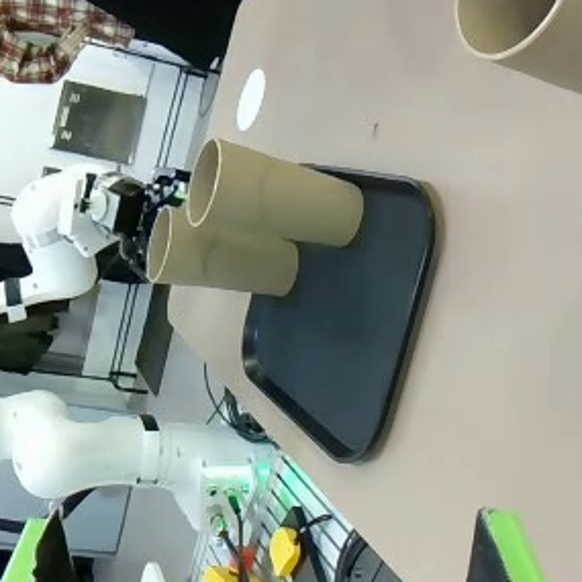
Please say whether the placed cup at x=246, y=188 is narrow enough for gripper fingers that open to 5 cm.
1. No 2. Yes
1. No
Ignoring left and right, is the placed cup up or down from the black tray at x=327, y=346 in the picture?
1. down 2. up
2. up
